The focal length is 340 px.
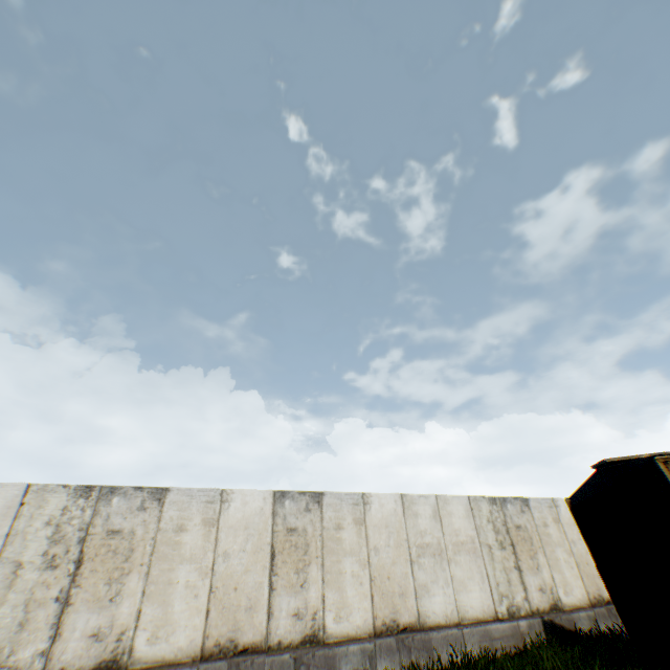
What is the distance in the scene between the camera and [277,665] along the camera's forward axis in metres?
6.60

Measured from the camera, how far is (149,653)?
238 inches

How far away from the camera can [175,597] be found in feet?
21.6

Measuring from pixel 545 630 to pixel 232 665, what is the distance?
8.26 meters

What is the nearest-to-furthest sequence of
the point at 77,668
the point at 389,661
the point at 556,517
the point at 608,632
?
the point at 77,668 < the point at 389,661 < the point at 608,632 < the point at 556,517

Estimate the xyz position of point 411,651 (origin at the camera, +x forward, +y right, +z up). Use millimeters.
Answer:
(7590, 1743, -7175)

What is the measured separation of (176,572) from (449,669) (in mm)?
6122

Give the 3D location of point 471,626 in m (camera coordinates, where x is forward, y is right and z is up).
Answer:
(8.36, 3.41, -7.28)

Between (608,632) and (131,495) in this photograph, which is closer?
(131,495)

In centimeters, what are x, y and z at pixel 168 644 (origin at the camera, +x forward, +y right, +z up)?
(620, -309, -572)

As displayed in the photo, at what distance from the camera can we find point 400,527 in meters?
9.03

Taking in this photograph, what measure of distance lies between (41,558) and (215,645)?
3.62m

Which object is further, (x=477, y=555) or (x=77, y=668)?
(x=477, y=555)

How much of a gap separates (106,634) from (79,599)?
795 mm

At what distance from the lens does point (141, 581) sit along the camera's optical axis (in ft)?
21.4

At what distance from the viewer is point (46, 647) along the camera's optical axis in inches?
222

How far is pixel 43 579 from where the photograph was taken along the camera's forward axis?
602 cm

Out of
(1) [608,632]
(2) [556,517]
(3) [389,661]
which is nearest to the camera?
(3) [389,661]

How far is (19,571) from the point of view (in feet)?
19.6

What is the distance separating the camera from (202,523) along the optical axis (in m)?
7.37

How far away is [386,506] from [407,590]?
190 centimetres

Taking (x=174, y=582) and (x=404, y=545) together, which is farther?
(x=404, y=545)

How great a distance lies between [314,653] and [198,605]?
2.60 m
